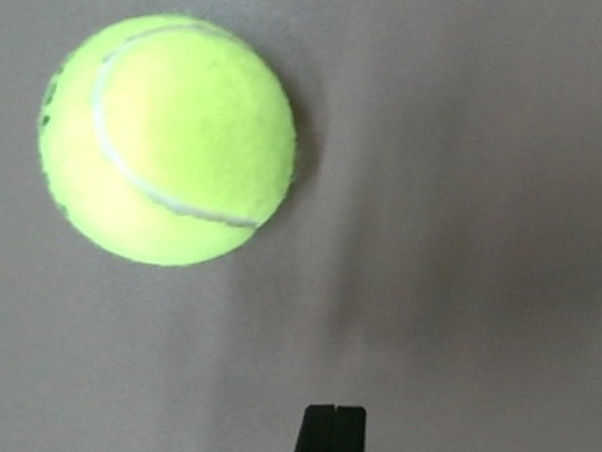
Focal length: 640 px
**Pixel (x=74, y=338) is how far from the camera? Answer in centimeters. Reply in plain English.**
In this image, the depth of pixel (x=74, y=338) is roughly 21.8 cm.

**Pixel (x=489, y=269) is how far from the camera? Answer in centimeters. Reply in plain English.**
In this image, the depth of pixel (x=489, y=269) is roughly 21.0 cm.

**Pixel (x=116, y=328) is how far from the camera? Answer in centimeters. Reply in plain English.**
In this image, the depth of pixel (x=116, y=328) is roughly 21.7 cm.

**Pixel (x=82, y=176) is how far from the camera? Answer in centimeters. Reply in plain English.**
In this image, the depth of pixel (x=82, y=176) is roughly 15.8 cm.

**Pixel (x=46, y=397) is how far from the camera? Answer in centimeters. Reply in plain English.**
In this image, the depth of pixel (x=46, y=397) is roughly 22.2 cm.

**Pixel (x=102, y=336) is how far from the camera? Answer in centimeters. Reply in plain English.**
In this image, the depth of pixel (x=102, y=336) is roughly 21.8 cm.

**Say the depth of pixel (x=87, y=303). Answer in centimeters. Reply in plain English.**
Pixel (x=87, y=303) has a depth from the camera of 21.6 cm.

